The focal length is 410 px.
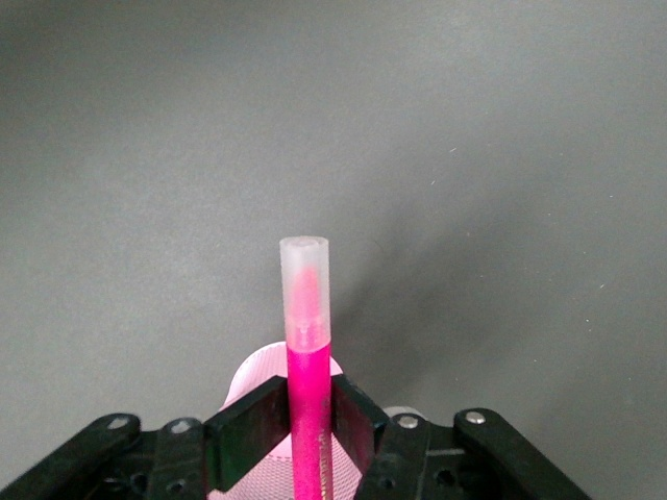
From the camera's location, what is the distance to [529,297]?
289mm

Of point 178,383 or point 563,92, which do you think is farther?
point 563,92

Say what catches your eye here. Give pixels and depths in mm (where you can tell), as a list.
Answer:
- pink cup (251, 378)
- pink marker (310, 386): 131 mm

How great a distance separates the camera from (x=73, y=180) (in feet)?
0.836

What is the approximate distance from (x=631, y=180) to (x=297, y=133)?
0.806 ft

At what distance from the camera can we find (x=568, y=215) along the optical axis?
29.0 centimetres

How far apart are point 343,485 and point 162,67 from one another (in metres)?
0.268

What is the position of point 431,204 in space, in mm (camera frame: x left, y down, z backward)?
(-66, -34, -280)

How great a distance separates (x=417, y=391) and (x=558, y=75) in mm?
246

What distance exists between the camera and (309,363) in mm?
129

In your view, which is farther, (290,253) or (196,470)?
(290,253)

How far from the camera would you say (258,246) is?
26.8cm

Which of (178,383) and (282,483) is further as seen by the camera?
(178,383)

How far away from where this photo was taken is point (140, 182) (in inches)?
10.20

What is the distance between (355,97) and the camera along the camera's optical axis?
0.272 m

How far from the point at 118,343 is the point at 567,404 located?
12.51 inches

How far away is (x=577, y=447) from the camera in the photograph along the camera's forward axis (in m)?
0.296

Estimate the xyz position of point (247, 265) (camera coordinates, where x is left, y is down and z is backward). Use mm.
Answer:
(59, 7, -268)
